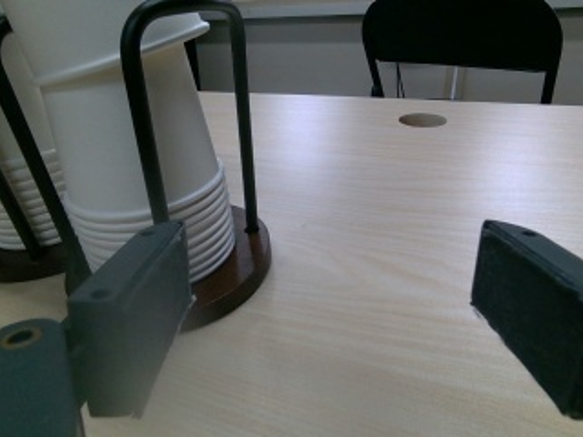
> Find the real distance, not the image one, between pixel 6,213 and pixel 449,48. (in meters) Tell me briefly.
The distance separating pixel 6,213 and pixel 449,48 is roughly 0.929 meters.
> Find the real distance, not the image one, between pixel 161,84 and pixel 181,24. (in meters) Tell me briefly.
The distance separating pixel 161,84 and pixel 181,24 is roughly 0.028 meters.
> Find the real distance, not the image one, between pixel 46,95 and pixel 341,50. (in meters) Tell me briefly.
The distance separating pixel 46,95 and pixel 341,50 is roughly 1.515 meters.
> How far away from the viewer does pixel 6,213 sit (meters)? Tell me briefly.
The z-distance from the camera to pixel 6,213 is 0.217 meters.
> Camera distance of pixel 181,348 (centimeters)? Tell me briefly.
Pixel 181,348 appears at a camera distance of 17.3 centimeters.
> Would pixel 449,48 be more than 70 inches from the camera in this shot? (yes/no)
No
